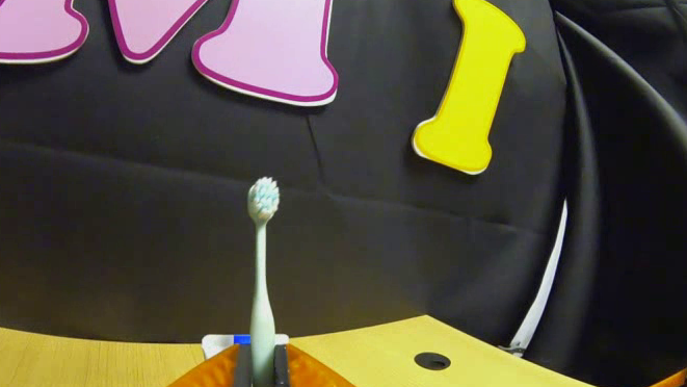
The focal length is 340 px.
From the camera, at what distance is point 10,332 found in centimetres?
20.6

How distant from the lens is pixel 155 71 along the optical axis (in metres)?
0.24

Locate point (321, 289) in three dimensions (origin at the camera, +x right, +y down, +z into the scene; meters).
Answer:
(-0.024, 0.137, 0.404)

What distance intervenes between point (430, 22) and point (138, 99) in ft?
1.25

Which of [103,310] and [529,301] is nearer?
[103,310]

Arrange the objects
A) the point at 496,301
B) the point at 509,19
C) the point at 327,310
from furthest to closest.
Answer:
the point at 496,301
the point at 509,19
the point at 327,310

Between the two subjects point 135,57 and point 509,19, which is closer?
point 135,57

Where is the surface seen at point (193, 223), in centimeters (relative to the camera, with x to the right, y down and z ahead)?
(-14.5, 3.3, 30.1)

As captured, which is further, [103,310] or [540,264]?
[540,264]

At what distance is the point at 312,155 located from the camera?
13.81 inches

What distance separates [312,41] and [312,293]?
332mm

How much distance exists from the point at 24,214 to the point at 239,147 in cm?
22.9

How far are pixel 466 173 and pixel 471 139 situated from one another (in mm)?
57

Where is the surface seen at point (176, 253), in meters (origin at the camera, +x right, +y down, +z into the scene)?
(-0.167, 0.069, 0.300)

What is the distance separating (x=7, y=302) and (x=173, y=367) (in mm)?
211

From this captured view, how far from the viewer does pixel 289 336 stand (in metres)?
0.41

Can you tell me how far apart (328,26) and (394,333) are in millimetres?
478

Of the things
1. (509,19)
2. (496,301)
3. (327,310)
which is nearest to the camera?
(327,310)

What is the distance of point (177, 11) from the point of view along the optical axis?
23.1 cm

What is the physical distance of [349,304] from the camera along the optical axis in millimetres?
439

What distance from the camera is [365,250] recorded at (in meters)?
0.42

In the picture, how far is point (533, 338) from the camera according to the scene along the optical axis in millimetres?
617

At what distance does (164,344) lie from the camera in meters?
0.32
